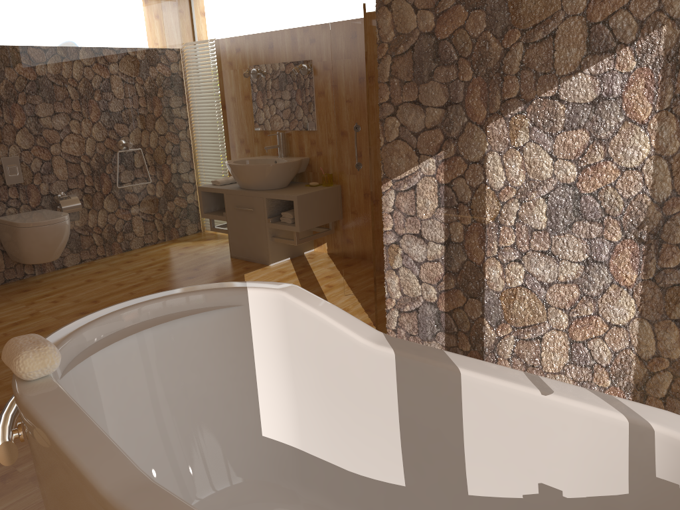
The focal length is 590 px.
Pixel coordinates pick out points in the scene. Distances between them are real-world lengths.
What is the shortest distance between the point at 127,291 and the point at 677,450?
3.66m

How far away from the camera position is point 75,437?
3.87 feet

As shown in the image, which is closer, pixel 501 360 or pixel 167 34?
pixel 501 360

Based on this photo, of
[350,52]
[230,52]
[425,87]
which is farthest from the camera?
[230,52]

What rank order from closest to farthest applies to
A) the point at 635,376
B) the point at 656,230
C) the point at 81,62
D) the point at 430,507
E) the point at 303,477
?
the point at 430,507
the point at 303,477
the point at 656,230
the point at 635,376
the point at 81,62

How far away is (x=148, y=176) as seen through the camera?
5126 mm

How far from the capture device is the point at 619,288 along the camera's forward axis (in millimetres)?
2185

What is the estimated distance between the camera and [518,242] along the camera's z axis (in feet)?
7.85

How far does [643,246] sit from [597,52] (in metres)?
0.70

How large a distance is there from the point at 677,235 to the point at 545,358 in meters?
0.72

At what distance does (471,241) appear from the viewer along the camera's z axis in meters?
2.53

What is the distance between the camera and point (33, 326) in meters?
3.57

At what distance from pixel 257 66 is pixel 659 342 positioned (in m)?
3.72

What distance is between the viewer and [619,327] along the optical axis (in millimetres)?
2221

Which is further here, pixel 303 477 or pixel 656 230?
pixel 656 230

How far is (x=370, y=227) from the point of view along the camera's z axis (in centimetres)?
365

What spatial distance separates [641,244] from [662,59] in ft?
2.05

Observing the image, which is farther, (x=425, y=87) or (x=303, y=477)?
(x=425, y=87)

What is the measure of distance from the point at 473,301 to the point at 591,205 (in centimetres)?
67

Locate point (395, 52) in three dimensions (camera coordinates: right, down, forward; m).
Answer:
(0.24, -0.88, 2.54)

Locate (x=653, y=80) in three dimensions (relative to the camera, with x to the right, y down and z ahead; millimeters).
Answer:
(1039, -580, 1951)

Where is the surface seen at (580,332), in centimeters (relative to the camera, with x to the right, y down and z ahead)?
(95, 30, 232)

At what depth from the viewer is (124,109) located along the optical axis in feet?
16.4
